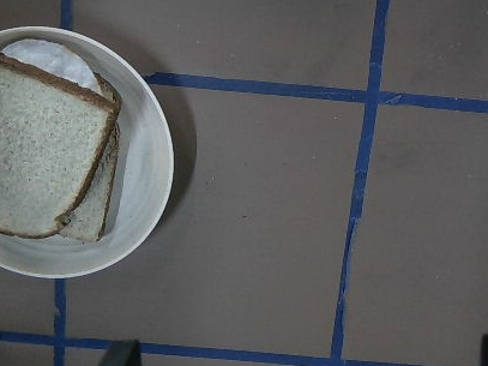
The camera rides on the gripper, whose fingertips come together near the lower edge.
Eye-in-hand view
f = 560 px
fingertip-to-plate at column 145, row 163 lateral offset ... left by 11.0 centimeters
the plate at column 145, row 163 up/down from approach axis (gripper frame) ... up by 1.4 centimeters
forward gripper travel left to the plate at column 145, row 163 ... 29.1 centimeters
